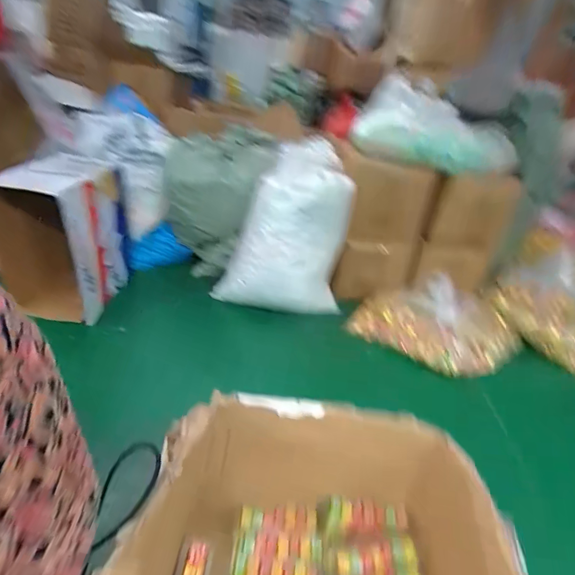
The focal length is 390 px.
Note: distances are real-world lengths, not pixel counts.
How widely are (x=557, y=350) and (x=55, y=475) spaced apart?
2.260 meters

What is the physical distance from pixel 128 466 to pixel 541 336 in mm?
1978

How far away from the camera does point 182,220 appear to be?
1874 millimetres

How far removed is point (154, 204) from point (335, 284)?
0.992m

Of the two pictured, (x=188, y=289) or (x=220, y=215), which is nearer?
(x=220, y=215)

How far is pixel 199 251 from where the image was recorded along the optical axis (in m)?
2.020

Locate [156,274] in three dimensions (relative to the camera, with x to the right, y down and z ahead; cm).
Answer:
(-71.5, -7.3, 213.6)

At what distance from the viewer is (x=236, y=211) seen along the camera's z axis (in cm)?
177.1

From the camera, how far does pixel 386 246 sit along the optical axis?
1894 millimetres

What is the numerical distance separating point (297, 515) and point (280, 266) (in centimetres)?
121.9

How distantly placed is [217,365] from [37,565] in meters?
1.905

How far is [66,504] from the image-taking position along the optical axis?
0.206m

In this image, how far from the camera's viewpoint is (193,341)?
2.051 meters

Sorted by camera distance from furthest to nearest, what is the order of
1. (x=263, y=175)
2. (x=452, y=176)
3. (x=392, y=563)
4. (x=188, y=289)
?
(x=188, y=289)
(x=452, y=176)
(x=263, y=175)
(x=392, y=563)

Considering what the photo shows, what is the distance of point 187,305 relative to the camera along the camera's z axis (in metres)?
2.008

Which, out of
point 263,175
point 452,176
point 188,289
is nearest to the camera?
point 263,175

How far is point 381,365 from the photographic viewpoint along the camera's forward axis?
201.9 centimetres

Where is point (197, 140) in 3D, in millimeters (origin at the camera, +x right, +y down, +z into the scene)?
(-439, -715, 1903)

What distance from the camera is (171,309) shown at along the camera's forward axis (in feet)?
6.655

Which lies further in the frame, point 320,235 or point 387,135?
point 387,135

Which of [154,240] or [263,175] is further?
[154,240]

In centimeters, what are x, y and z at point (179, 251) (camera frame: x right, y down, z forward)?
(-56.5, -18.7, 203.9)

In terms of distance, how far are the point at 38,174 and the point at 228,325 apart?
3.413 ft
